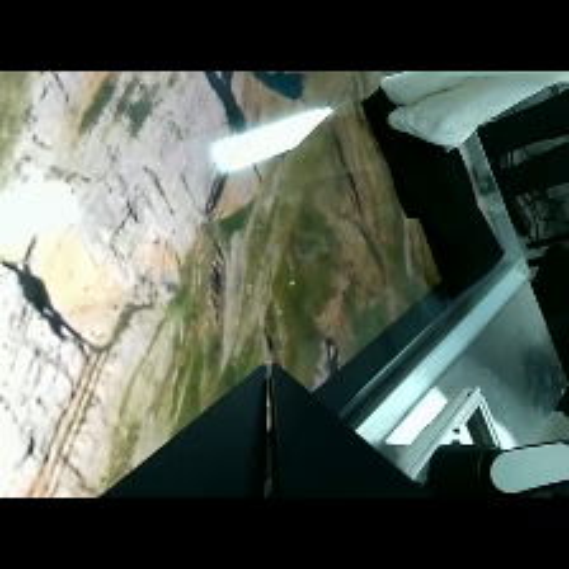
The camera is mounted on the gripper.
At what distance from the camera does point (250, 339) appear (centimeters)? 65.8
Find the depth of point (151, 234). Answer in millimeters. 587
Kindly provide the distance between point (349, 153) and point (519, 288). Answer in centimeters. 50.0
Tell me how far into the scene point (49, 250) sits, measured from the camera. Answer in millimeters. 512
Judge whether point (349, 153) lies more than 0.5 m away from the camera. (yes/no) yes
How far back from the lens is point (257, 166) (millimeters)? 709
